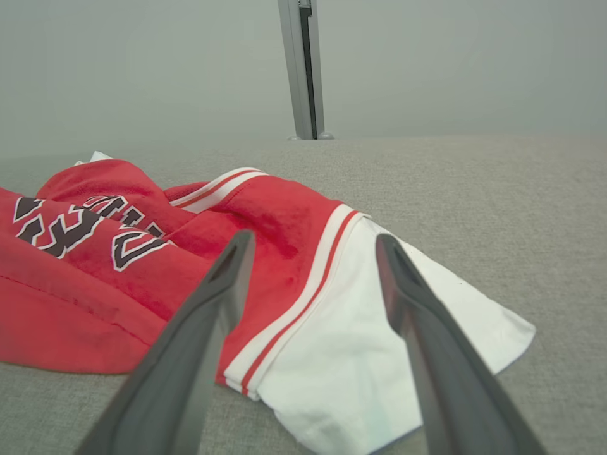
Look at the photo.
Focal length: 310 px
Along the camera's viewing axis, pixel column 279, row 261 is 21.0 centimeters out.
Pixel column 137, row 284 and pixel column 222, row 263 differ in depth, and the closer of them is pixel column 222, row 263.
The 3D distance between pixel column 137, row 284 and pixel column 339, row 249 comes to 12.2 centimeters.
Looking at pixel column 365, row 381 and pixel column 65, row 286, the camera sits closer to pixel column 365, row 381.
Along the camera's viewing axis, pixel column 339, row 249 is 18.6 centimeters out.
